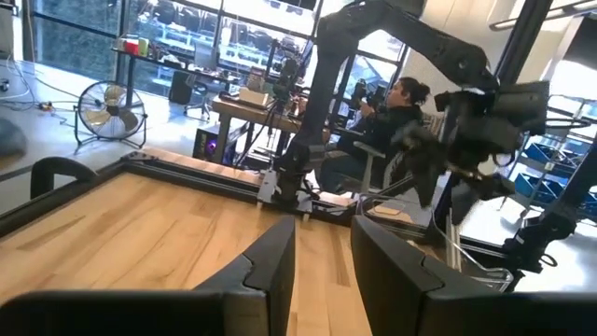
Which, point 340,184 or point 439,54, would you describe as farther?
point 340,184

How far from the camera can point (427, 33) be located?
1.563 ft

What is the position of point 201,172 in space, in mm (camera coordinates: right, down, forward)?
(-238, 3, 732)

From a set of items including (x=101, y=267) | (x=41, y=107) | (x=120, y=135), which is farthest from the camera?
(x=41, y=107)

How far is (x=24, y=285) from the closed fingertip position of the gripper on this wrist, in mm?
409

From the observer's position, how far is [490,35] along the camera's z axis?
12.008ft

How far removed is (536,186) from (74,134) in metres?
5.278

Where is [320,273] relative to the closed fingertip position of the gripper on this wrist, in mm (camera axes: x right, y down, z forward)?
(24, 152, 396)

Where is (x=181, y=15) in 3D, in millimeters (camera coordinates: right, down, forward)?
(-1607, -2100, 4049)

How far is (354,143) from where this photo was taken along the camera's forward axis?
219.6cm

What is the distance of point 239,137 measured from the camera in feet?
9.221

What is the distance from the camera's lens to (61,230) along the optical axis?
1.430ft

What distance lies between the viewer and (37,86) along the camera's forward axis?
370.8 centimetres

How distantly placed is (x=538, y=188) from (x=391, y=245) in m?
4.684

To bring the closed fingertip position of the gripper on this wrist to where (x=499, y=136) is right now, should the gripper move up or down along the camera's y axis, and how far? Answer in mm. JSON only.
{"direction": "up", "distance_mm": 63}

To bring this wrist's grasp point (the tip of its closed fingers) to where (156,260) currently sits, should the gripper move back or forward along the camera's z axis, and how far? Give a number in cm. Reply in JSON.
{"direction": "forward", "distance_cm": 32.1}

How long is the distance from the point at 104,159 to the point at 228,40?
2398mm

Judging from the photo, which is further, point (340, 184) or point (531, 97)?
point (340, 184)

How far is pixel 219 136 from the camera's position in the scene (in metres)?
1.967

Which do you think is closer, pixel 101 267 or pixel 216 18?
pixel 101 267

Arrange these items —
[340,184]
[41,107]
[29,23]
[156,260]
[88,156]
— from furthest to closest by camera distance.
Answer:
[29,23]
[41,107]
[88,156]
[340,184]
[156,260]

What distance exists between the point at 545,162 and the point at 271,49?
381.5 centimetres

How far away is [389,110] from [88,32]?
4.294 meters

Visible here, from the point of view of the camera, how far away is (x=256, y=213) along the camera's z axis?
64.4 centimetres

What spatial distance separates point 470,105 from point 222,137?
1.704 m

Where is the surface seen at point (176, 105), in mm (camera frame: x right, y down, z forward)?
(-1743, -928, 4245)

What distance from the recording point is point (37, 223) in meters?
0.435
